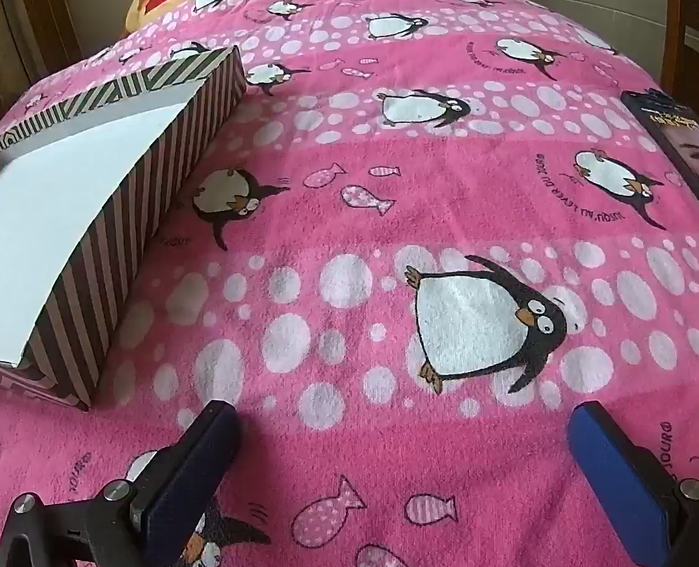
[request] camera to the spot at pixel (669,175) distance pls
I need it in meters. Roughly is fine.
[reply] Roughly 0.16 meters.
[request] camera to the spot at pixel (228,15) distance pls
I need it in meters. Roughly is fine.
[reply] Roughly 0.33 meters.
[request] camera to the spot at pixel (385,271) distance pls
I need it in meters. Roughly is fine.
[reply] Roughly 0.14 meters.
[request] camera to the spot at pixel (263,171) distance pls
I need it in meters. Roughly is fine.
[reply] Roughly 0.18 meters.
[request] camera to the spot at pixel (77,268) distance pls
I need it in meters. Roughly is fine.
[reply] Roughly 0.11 meters.
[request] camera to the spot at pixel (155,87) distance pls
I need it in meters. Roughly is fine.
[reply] Roughly 0.24 meters.
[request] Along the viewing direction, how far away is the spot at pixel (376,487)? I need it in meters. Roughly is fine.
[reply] Roughly 0.09 meters.
